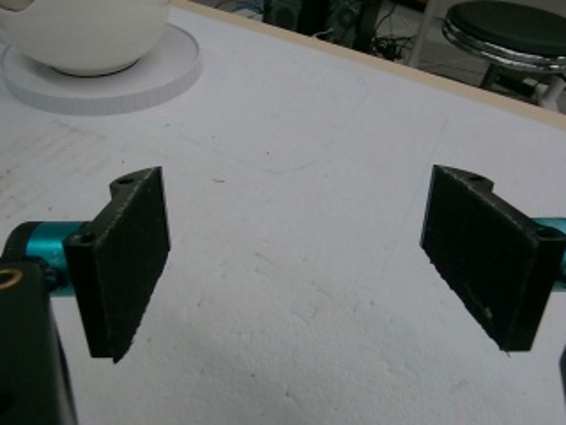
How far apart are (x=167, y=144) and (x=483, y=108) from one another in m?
0.274

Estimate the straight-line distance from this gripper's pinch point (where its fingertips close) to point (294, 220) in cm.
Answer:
11.8

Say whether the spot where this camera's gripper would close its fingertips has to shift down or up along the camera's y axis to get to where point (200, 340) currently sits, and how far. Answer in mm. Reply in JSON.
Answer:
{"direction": "down", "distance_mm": 52}

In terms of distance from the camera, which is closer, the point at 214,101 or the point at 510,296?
the point at 510,296

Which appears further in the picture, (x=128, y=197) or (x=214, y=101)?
(x=214, y=101)

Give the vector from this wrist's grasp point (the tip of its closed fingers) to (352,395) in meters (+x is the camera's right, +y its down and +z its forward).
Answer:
(0.026, 0.071, 0.051)

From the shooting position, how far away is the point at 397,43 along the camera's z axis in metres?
2.013

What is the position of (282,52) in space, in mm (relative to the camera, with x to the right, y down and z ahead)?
(-1, -163, 392)

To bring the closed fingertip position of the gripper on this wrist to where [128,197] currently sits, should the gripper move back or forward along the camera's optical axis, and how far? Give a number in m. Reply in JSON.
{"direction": "back", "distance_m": 0.026}

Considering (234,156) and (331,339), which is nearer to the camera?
(331,339)

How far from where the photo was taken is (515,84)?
182.6cm

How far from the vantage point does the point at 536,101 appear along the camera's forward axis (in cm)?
174.2

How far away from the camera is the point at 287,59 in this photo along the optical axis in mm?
382

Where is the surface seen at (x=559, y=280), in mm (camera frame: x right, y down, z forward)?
(58, 14, 83)

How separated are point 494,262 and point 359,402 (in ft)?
0.339

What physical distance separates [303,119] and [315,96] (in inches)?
1.56

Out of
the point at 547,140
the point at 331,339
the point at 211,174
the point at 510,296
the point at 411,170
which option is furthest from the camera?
the point at 547,140

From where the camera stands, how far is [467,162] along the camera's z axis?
0.289 metres

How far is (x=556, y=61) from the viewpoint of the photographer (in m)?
0.831

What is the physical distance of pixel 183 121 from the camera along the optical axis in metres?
0.292

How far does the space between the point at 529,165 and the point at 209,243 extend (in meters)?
0.243

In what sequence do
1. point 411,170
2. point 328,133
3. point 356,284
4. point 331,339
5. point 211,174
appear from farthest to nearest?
point 328,133
point 411,170
point 211,174
point 356,284
point 331,339

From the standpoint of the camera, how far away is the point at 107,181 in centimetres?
23.7

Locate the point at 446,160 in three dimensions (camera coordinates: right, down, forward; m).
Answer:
(0.120, -0.038, 0.288)

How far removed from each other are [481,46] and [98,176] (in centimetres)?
88.0

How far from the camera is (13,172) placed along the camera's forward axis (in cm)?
23.4
